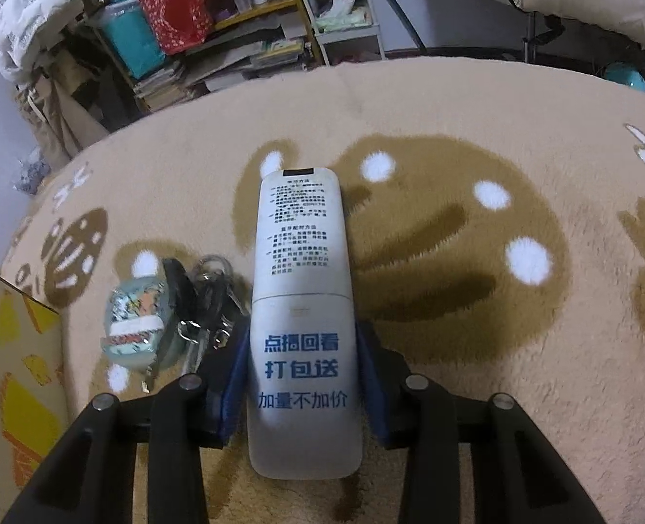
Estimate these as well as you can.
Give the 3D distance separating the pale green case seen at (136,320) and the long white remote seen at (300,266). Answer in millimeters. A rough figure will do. 105 millimeters
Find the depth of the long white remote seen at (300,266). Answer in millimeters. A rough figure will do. 111 millimeters
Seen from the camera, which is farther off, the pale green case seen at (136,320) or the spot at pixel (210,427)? The pale green case seen at (136,320)
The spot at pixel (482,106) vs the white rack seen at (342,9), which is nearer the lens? The spot at pixel (482,106)
